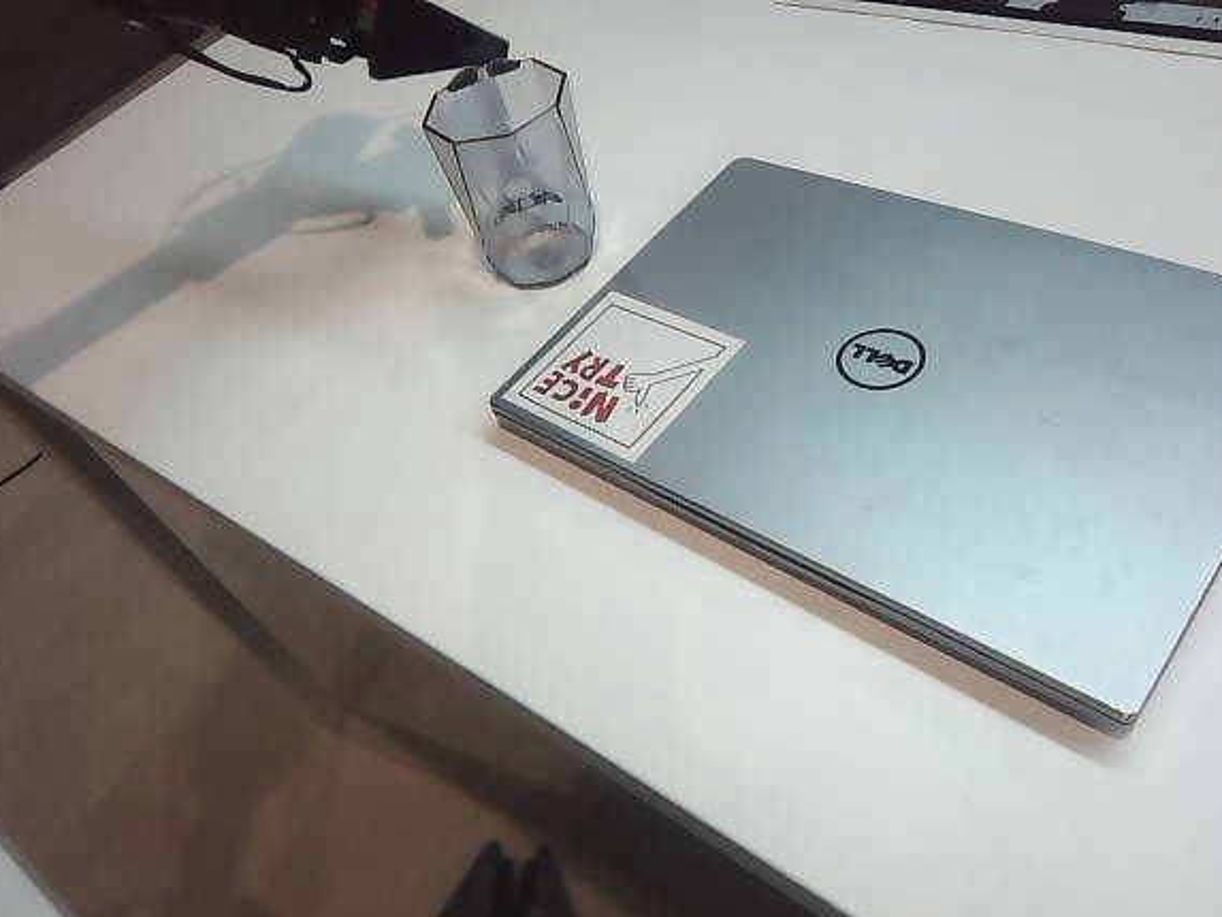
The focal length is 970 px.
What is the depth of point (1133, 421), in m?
0.404
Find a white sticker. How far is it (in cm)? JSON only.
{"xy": [630, 367], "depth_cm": 49.2}
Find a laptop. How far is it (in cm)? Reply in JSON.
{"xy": [999, 431], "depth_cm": 41.6}
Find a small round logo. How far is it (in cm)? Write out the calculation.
Pixel: (881, 361)
Edge pixels: (837, 359), (924, 359)
Apparent size = 924 - 837 = 87 px
Actual size ≈ 3.9 cm
Depth = focal length · actual size / apparent size = 970 · 3.9 / 87 = 43.5 cm
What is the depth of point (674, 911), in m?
1.110
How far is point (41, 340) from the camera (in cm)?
66.5
